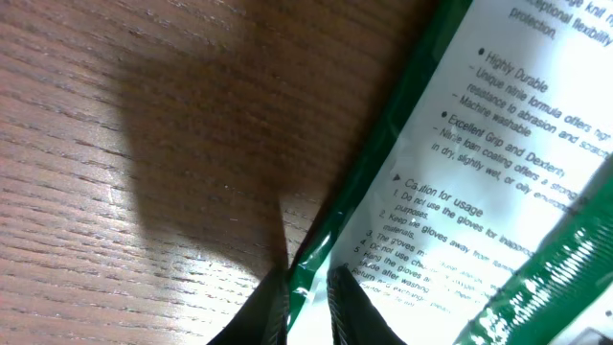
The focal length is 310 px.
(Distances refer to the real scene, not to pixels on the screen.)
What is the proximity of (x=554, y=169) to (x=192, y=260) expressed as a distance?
0.328 feet

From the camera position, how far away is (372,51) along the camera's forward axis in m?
0.073

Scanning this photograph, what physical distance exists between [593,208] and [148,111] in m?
0.119

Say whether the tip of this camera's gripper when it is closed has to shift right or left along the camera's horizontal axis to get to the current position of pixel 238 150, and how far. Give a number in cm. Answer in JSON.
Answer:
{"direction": "left", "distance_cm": 1.7}

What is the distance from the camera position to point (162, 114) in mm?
70

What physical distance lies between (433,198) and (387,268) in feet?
0.083

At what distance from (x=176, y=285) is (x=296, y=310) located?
0.121 ft

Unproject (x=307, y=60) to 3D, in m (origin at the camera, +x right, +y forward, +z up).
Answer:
(0.000, 0.071, 0.026)

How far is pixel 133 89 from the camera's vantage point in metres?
0.067

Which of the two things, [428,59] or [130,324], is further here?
[130,324]

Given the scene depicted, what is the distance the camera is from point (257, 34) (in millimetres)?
67

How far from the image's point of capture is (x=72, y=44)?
0.203ft

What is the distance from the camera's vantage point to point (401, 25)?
72mm

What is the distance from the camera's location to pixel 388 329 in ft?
0.194

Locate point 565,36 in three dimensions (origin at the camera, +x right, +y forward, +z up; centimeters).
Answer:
(5.6, 6.7, 3.0)

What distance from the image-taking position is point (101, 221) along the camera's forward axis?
0.254ft

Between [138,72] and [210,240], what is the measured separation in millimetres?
45

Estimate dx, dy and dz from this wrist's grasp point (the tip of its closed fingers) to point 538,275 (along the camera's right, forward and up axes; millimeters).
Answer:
(72, 0, 2)

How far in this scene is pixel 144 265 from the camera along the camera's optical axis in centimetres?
8.5

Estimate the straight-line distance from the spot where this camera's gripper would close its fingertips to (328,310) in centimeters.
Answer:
1.3

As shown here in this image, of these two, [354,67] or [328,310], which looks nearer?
[354,67]

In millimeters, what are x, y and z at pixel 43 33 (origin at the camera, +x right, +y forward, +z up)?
(-52, 60, 27)

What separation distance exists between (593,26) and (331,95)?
58 millimetres
